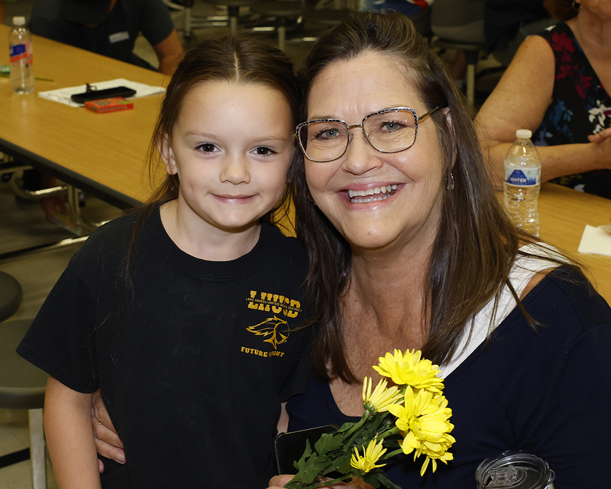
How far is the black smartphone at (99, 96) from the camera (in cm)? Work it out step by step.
Edge pixels: (71, 98), (135, 90)
Actual size across the line of sight ≈ 31.0 cm
Size in the image = √((135 − 71)² + (98 − 90)²) = 64 px
Focal length ≈ 690 px
Distance = focal length × actual size ÷ size in the image = 690 × 31.0 ÷ 64 = 334.2 cm
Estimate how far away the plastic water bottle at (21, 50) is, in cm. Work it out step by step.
Edge pixels: (19, 16), (23, 94)
Actual size across the line of sight ≈ 38.0 cm
Size in the image = √((23 − 19)² + (94 − 16)²) = 78 px
Distance = focal length × actual size ÷ size in the image = 690 × 38.0 ÷ 78 = 336.2 cm
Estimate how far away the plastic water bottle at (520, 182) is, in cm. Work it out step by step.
Edge pixels: (525, 129), (522, 229)
Actual size across the line of sight ≈ 31.8 cm
Size in the image = √((525 − 522)² + (229 − 129)²) = 100 px
Distance = focal length × actual size ÷ size in the image = 690 × 31.8 ÷ 100 = 219.4 cm
